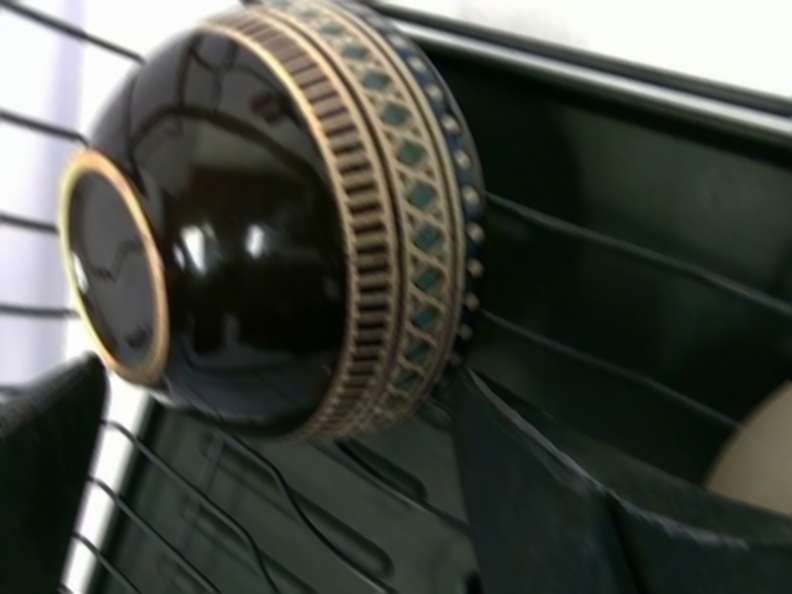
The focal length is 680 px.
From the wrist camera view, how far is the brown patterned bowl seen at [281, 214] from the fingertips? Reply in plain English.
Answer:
The gap between the jaw tips and the brown patterned bowl seen at [281, 214] is about 0.043 metres.
